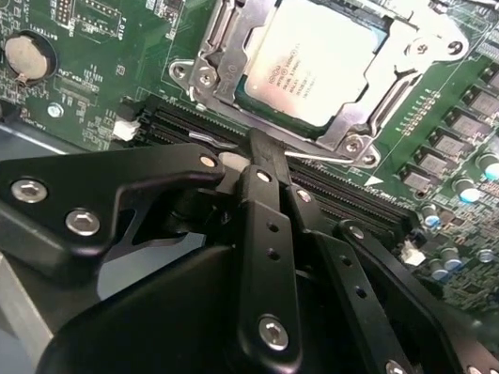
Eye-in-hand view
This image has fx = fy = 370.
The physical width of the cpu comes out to 4.4 centimetres.
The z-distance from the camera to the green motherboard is 16.5 centimetres.
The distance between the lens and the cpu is 14.4 centimetres.
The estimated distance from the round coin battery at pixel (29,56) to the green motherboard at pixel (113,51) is 3.9 centimetres.
